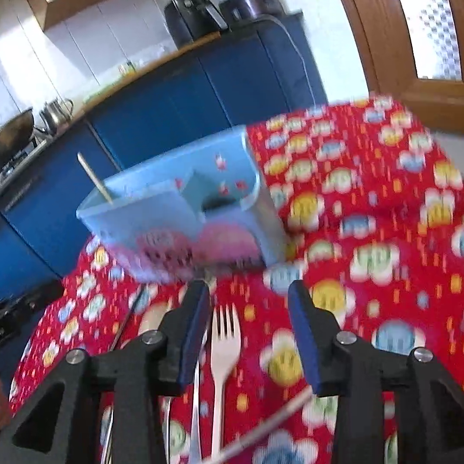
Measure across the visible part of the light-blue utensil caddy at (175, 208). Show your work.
True span ≈ 12.5 cm
Edges: (155, 156), (200, 274)
Span in pixels = √((200 − 155)² + (274 − 156)²) = 126 px
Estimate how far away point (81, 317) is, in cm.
28.7
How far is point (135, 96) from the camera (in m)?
0.733
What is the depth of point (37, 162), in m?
0.570
